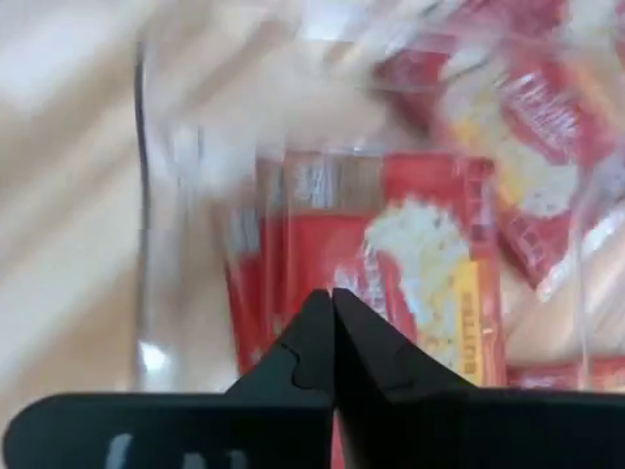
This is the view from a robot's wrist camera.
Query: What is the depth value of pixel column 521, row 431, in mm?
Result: 35 mm or so.
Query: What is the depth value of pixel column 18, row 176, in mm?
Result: 196 mm or so.
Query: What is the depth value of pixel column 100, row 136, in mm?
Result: 205 mm or so.
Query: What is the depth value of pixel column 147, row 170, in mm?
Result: 209 mm or so.
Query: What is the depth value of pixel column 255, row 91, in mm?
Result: 223 mm or so.
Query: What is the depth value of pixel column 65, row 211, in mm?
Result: 200 mm or so.
